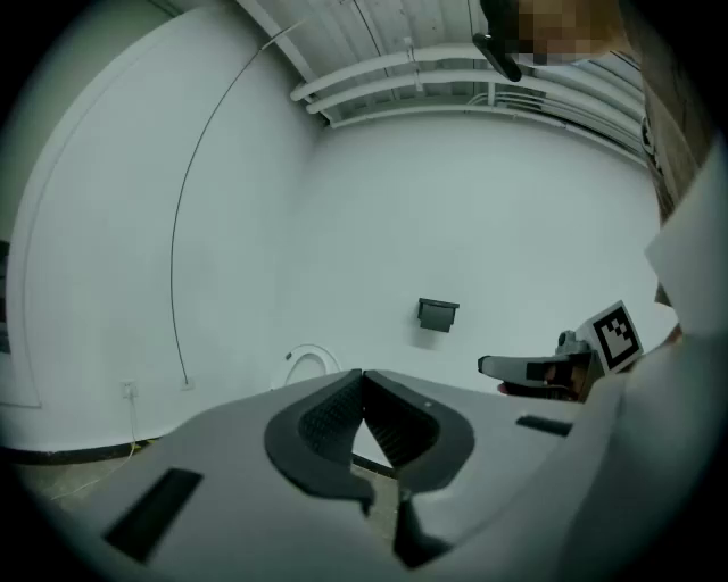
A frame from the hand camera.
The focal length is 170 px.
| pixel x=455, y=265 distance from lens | 83 centimetres |
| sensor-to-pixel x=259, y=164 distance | 94 centimetres |
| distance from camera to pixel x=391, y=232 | 99 centimetres |
